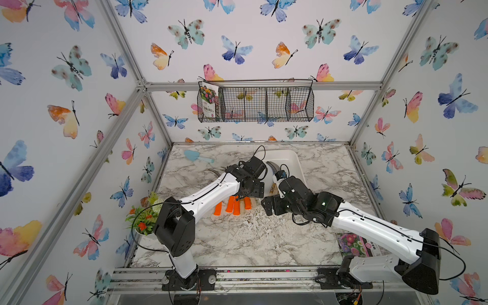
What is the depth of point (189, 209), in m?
0.467
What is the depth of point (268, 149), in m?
1.214
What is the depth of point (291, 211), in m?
0.618
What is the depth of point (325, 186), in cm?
103.4
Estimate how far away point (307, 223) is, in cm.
60.3
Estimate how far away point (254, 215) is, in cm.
92.9
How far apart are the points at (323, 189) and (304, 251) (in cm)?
34.8
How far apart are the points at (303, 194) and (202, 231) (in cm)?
55.3
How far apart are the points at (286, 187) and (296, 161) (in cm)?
53.2
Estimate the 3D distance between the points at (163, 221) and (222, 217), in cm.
47.4
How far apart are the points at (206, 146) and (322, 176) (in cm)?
72.6
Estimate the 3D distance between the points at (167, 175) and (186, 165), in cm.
11.4
